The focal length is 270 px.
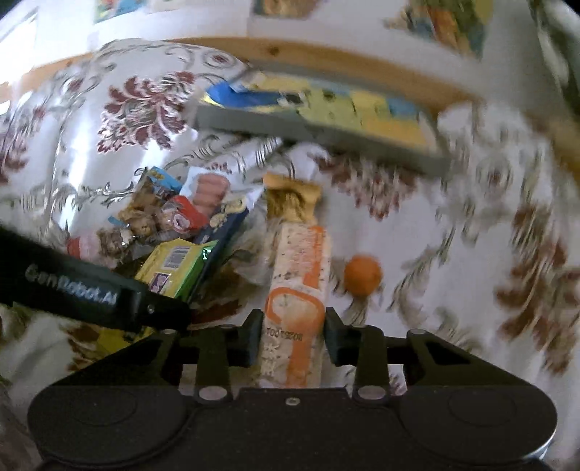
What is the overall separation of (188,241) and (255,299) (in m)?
0.075

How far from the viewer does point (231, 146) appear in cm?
34.2

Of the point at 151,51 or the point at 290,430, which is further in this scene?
the point at 151,51

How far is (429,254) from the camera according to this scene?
0.271 metres

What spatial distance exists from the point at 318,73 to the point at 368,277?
44.7 cm

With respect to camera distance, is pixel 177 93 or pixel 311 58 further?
pixel 311 58

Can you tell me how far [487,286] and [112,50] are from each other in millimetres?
670

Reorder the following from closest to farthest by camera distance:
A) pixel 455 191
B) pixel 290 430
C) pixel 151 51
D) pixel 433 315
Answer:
1. pixel 290 430
2. pixel 433 315
3. pixel 455 191
4. pixel 151 51

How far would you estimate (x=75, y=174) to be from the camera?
234 millimetres

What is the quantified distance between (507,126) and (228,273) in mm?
451

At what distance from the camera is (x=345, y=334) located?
0.332 ft

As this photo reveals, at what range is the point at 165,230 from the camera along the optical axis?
223mm

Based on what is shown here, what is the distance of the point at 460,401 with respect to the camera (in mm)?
46

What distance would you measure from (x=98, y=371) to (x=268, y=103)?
450mm

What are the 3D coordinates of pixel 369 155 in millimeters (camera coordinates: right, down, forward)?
(95, -118, 318)

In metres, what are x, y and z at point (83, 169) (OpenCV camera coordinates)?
(-0.261, -0.099, 0.250)

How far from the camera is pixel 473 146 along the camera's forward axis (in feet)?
1.081

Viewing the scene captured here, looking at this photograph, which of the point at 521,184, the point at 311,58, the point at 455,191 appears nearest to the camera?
the point at 521,184

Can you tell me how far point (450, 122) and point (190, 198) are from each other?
1.419 ft

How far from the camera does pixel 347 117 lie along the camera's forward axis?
1.327ft

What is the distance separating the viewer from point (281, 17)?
43.6 centimetres

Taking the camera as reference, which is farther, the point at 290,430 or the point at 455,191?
the point at 455,191

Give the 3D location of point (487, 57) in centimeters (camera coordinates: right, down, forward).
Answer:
(44.5, -44.2, 37.6)
